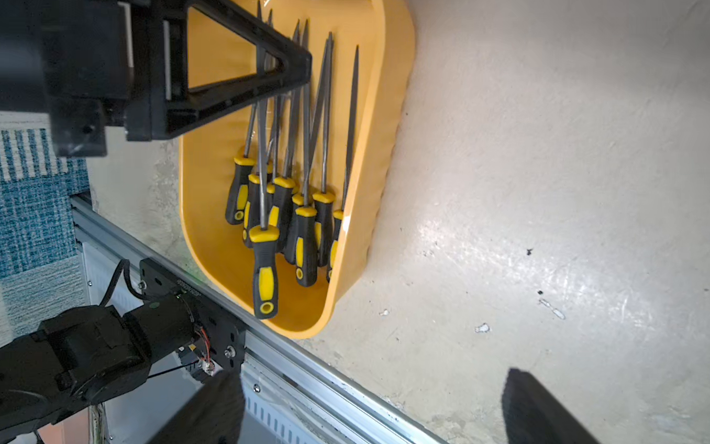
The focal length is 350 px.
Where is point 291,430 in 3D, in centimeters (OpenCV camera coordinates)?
(-7.0, 21.6, 41.6)

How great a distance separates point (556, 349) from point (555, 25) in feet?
0.604

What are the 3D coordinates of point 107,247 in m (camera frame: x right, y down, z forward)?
(-0.390, 0.035, 0.582)

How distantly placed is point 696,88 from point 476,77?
4.15 inches

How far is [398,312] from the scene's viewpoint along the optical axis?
11.57 inches

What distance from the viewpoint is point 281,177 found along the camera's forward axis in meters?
0.299

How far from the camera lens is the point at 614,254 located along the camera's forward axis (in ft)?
0.639

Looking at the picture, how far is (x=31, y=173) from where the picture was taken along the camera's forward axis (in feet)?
1.843

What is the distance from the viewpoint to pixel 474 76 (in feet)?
0.689

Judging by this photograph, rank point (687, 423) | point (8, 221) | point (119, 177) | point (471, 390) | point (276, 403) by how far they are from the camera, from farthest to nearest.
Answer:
1. point (8, 221)
2. point (119, 177)
3. point (276, 403)
4. point (471, 390)
5. point (687, 423)

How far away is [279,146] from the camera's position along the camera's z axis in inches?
12.25

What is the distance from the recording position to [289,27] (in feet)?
0.897

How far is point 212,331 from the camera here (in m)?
0.444

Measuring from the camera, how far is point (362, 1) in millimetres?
235

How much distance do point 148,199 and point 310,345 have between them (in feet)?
0.942

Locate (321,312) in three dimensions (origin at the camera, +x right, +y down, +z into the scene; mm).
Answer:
(-24, 62, 269)

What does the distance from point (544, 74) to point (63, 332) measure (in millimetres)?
458

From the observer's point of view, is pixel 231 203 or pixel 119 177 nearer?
pixel 231 203

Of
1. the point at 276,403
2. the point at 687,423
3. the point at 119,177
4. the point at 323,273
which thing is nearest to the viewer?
the point at 687,423

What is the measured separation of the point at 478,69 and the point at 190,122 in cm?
16.4

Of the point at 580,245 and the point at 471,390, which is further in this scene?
the point at 471,390

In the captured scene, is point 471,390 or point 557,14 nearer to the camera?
point 557,14

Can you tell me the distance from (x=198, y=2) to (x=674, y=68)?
22.0 cm
